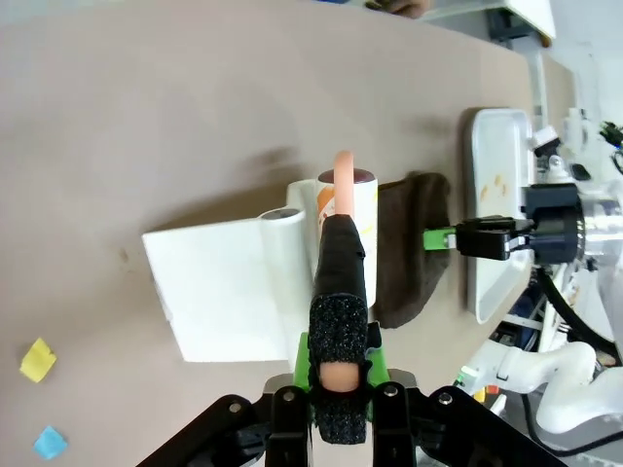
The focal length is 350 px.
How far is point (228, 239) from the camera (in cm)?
20.8
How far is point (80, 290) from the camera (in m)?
0.192
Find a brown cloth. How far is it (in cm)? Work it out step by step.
Location: (414, 201)
Opposite edges: (409, 320), (416, 172)
Apparent size = sqrt((416 - 409)^2 + (320 - 172)^2) = 148 px
Physical size: about 18.0 cm
Distance = focal length * physical size / apparent size = 350 * 18.0 / 148 = 42.6 cm
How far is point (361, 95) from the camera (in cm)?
32.6
